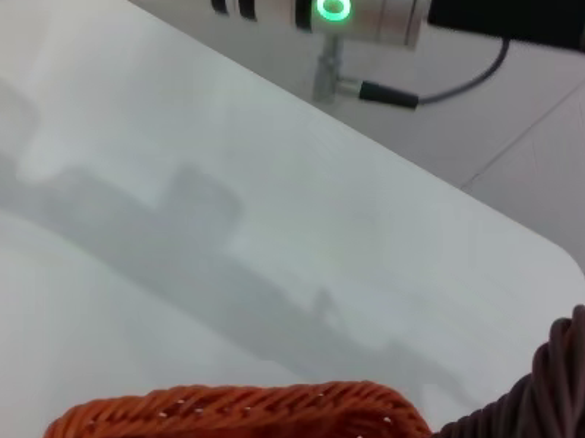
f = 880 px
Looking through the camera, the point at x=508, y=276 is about 735 mm away.
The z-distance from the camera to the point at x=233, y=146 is 617 mm.
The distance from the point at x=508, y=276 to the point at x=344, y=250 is 182 mm.
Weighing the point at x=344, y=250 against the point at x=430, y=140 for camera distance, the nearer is the point at x=344, y=250.
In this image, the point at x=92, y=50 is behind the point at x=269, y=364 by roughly 82 mm.
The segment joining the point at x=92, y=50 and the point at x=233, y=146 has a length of 114 mm.
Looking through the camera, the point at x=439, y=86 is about 1181 mm away.
